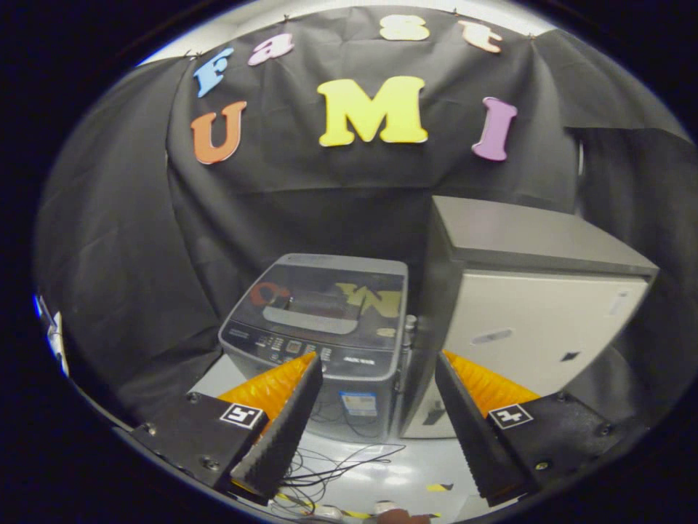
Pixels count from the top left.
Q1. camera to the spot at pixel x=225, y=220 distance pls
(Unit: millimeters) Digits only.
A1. 721

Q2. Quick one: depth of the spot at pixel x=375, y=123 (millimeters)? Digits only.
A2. 484

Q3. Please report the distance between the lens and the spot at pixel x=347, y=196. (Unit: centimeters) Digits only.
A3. 60.1

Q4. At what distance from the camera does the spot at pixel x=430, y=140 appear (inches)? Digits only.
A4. 18.9

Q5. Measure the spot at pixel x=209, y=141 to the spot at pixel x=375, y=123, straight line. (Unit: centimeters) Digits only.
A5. 55.5

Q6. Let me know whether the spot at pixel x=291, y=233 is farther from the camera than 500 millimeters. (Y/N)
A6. Y

